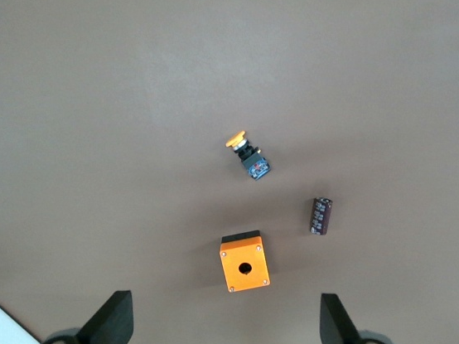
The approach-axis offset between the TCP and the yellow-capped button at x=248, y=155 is 15.0 in.
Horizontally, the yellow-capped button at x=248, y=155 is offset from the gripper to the right.
